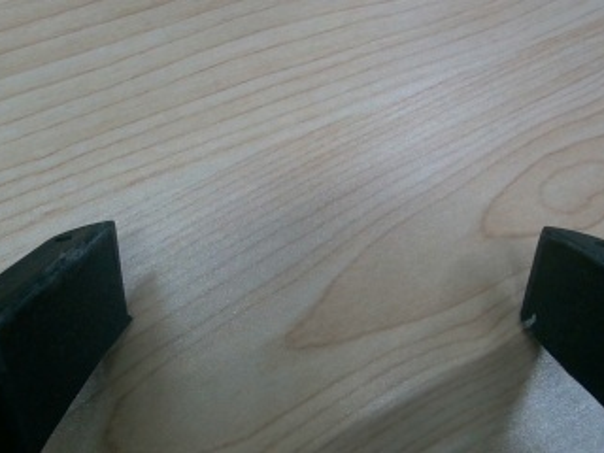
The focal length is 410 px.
measured depth of the table at pixel (280, 133): 5 inches
the surface at (153, 250) z-depth: 4 inches
farther item, the surface at (406, 431) vs the surface at (74, 153): The surface at (74, 153)
depth to the surface at (542, 50): 5 inches
the surface at (136, 123) camera depth: 5 inches
the table at pixel (280, 133)–the surface at (455, 87) distance: 2 inches
